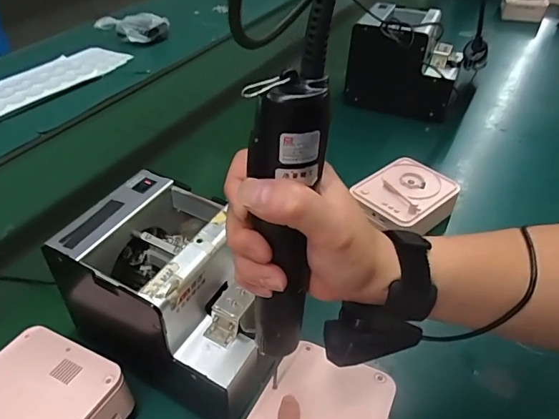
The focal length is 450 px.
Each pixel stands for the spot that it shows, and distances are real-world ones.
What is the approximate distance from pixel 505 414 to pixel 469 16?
48.83 inches

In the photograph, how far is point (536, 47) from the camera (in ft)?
3.567

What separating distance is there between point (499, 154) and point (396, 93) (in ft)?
0.651

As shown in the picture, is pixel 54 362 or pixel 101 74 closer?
pixel 54 362

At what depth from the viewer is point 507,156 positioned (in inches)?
29.70

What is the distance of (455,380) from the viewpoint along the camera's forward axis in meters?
0.442

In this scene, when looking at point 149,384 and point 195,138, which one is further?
point 195,138

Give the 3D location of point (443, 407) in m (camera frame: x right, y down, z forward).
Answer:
(0.157, 0.190, 0.432)

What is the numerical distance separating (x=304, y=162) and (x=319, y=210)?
0.026 meters

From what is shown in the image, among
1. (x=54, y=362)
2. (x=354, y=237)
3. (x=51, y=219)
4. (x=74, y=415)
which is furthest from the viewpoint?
(x=51, y=219)

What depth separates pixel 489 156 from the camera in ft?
2.462

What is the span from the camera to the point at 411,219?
553mm

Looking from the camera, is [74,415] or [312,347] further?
[312,347]

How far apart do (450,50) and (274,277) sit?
0.682 metres

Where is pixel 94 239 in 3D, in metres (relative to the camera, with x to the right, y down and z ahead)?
(-0.152, 0.025, 0.357)

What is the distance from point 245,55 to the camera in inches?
44.81

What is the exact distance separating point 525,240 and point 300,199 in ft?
0.653

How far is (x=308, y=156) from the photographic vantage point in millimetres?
232

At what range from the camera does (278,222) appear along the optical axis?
233 millimetres

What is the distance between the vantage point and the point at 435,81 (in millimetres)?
776

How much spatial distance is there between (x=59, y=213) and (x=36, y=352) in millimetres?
274

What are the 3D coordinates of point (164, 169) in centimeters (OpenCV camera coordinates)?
(-20.6, -7.2, 79.6)

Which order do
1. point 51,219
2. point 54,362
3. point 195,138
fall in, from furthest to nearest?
point 195,138 > point 51,219 > point 54,362
